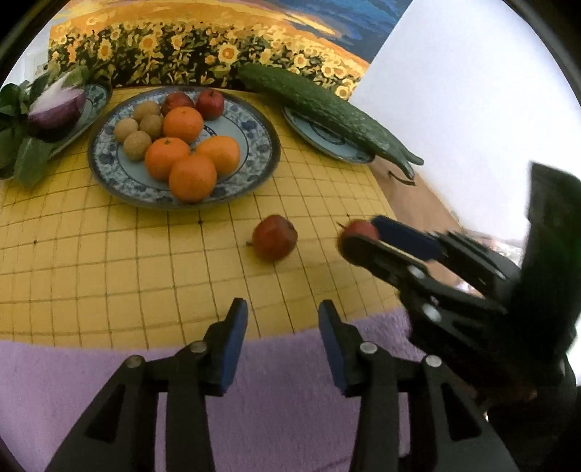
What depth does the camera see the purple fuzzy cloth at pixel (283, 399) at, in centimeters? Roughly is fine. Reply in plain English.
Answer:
About 12 cm.
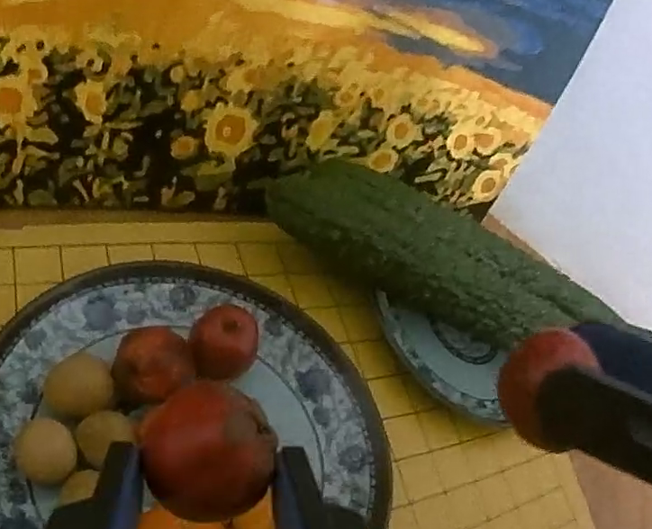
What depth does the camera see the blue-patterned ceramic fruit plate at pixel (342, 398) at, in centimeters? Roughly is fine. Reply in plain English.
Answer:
About 25 cm.
